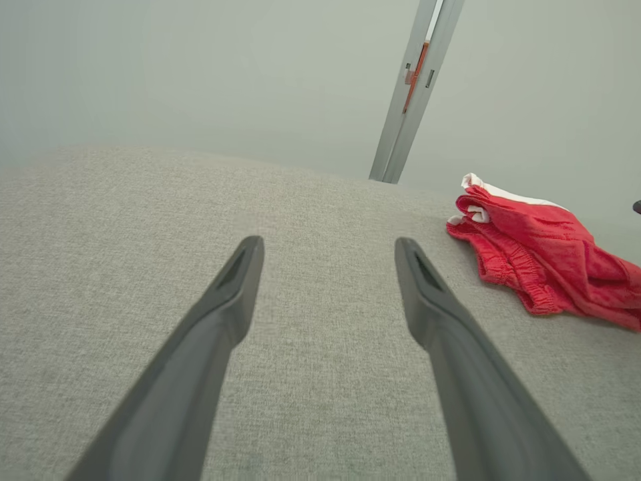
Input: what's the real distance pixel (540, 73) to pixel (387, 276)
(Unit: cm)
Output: 66.9 cm
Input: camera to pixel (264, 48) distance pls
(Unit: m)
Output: 0.626 m
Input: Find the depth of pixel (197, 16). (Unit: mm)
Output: 593 mm
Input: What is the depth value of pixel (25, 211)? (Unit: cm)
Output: 27.6 cm
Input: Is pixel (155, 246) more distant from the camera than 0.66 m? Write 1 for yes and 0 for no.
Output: 0
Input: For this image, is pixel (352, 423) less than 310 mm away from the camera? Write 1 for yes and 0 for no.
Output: 1
